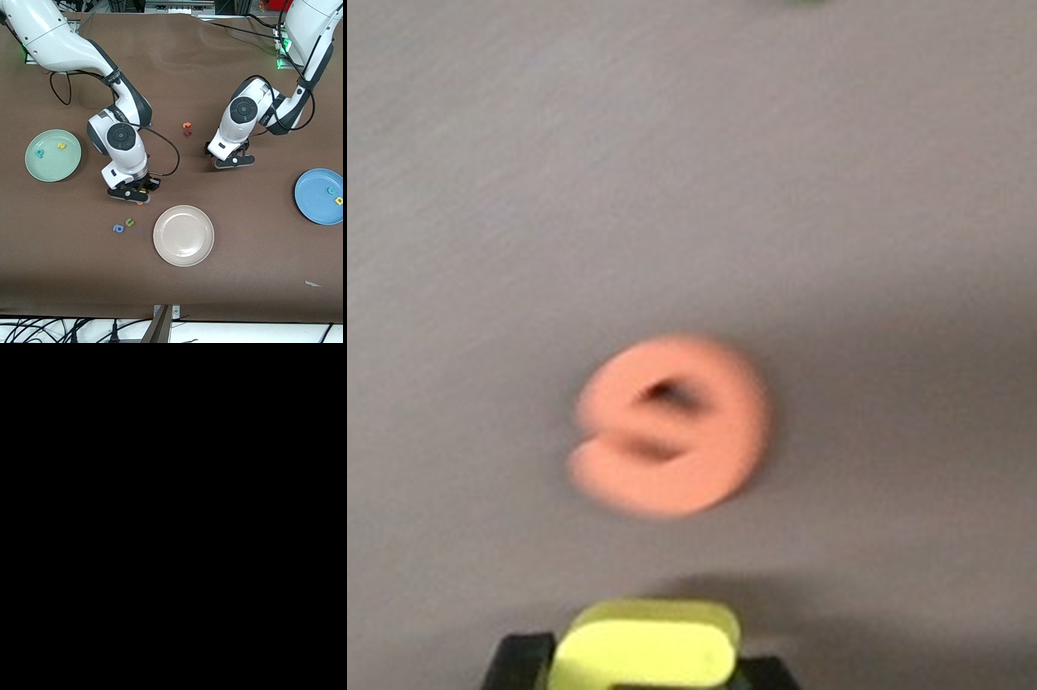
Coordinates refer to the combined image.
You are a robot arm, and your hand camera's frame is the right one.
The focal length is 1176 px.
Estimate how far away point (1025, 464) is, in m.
0.176
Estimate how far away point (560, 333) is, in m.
0.179
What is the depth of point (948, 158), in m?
0.175
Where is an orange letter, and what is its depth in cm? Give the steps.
Location: (665, 418)
Edge pixels: (657, 515), (687, 333)
Apparent size = sqrt((687 - 657)^2 + (515 - 333)^2) = 184 px
Actual size: about 2.7 cm
Distance = focal length * actual size / apparent size = 1176 * 2.7 / 184 = 17.3 cm
